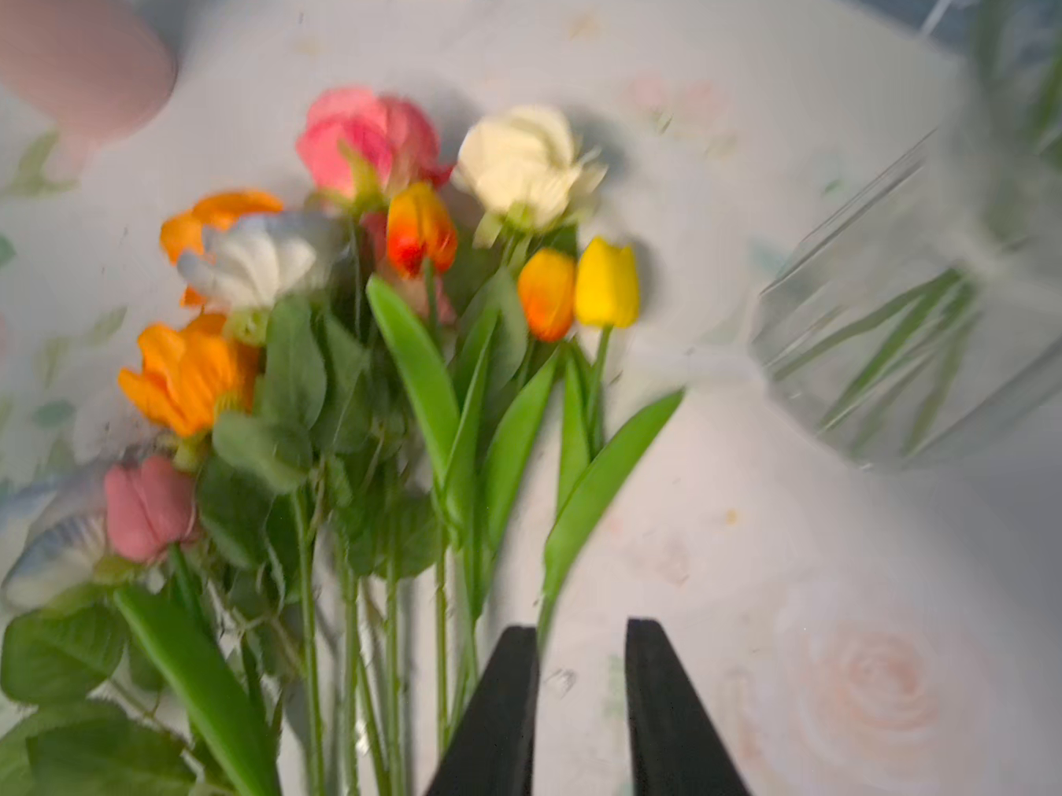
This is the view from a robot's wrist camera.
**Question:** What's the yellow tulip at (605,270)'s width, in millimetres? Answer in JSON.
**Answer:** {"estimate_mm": 30}

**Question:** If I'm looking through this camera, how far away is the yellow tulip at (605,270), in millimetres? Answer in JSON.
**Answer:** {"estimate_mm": 255}

